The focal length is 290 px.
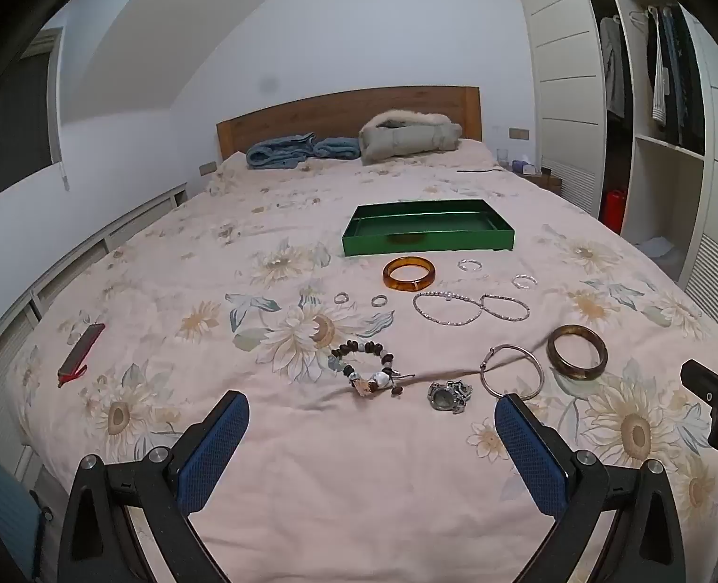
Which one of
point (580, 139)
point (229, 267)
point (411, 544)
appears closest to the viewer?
point (411, 544)

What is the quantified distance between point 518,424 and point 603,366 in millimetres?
250

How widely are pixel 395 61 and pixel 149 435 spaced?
7.072 feet

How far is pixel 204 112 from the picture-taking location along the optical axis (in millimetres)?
1700

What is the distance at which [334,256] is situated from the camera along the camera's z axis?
0.51 metres

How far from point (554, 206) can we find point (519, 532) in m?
0.80

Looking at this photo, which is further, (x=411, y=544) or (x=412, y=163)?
(x=412, y=163)

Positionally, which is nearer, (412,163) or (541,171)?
(412,163)

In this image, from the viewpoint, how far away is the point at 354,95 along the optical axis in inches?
63.48

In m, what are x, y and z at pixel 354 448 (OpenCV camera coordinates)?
(-0.005, 0.127, 0.212)

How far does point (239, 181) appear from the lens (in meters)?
1.51

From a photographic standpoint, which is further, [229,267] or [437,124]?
[437,124]

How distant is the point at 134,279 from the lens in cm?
60.4

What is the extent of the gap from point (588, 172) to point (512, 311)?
5.205 feet

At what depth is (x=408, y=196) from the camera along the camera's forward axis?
79.9 cm

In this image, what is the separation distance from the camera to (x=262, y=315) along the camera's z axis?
37.8 cm

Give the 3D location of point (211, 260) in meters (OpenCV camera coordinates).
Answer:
(-0.331, -0.073, 0.591)

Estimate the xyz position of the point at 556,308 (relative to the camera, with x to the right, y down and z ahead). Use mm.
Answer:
(252, 19, 309)

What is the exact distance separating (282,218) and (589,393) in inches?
30.52

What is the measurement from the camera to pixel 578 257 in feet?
1.32

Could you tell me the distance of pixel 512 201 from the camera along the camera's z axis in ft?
2.32

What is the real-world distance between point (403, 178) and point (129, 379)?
1.06 metres

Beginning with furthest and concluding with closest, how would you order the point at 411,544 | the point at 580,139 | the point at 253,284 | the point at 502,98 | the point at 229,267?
the point at 502,98, the point at 580,139, the point at 229,267, the point at 253,284, the point at 411,544
